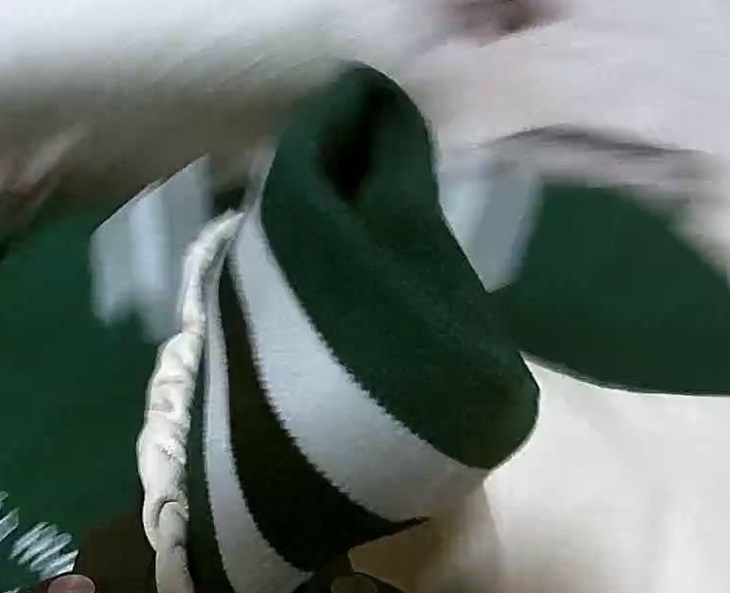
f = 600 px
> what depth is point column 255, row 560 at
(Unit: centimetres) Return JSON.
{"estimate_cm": 5.7}
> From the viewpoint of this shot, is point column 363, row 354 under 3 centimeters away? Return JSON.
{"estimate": false}
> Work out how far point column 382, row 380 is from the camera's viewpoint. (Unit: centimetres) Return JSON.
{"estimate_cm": 4.7}
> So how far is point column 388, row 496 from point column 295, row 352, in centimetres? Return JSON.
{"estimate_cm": 1.5}
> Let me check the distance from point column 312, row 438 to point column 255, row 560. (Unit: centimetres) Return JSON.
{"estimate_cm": 1.8}
